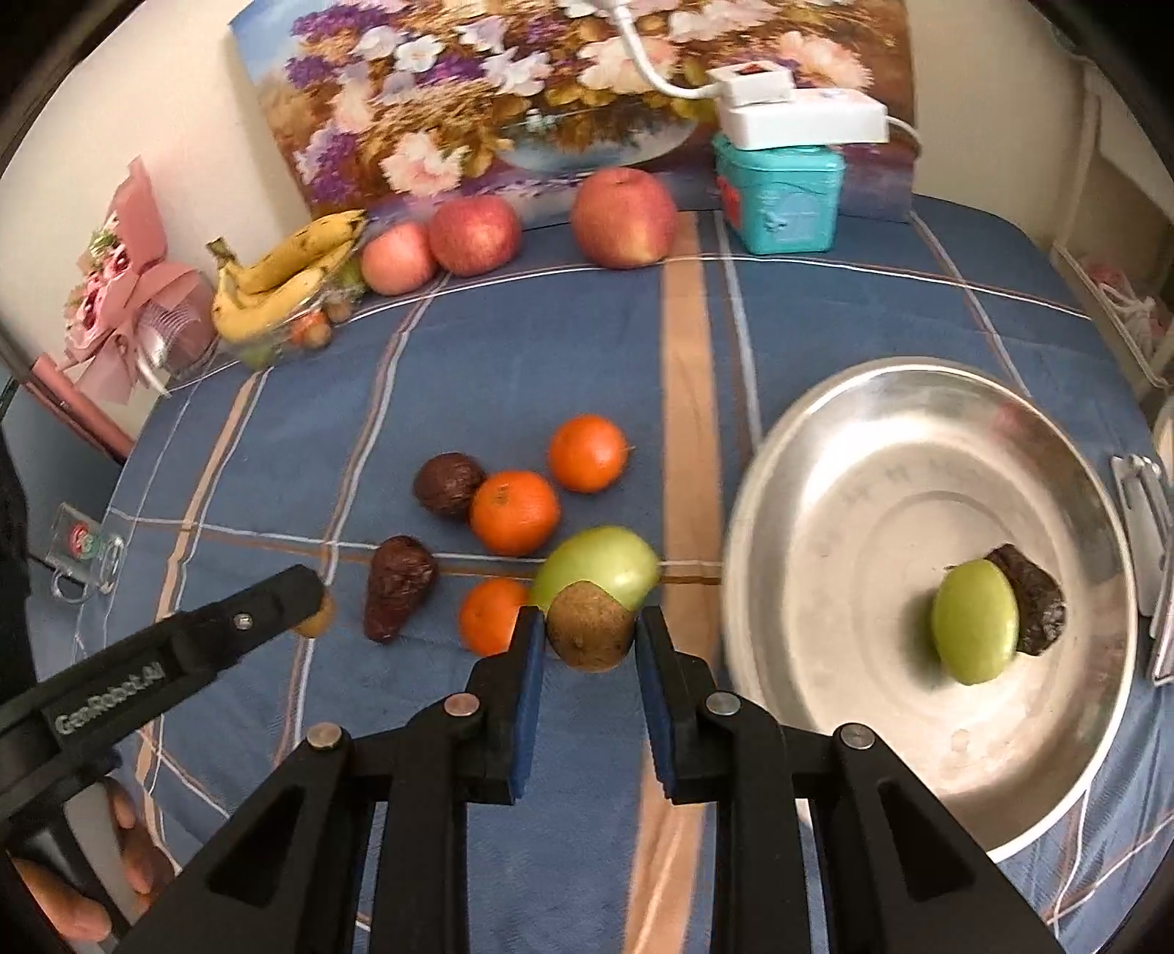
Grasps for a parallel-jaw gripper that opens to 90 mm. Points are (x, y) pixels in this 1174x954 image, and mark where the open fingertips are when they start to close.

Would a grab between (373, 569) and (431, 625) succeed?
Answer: Yes

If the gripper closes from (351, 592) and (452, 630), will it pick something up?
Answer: Yes

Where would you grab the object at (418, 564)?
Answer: [[367, 556], [449, 631]]

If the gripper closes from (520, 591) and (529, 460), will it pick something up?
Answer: Yes

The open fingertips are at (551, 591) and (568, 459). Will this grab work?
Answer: No

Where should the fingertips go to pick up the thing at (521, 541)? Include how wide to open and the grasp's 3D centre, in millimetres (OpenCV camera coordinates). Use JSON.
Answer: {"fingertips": [[512, 590], [529, 462]], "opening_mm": 65, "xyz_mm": [-29, 8, 206]}

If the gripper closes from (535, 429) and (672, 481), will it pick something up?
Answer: Yes

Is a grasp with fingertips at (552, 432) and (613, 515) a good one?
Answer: Yes

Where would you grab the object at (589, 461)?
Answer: [[556, 417], [645, 511]]

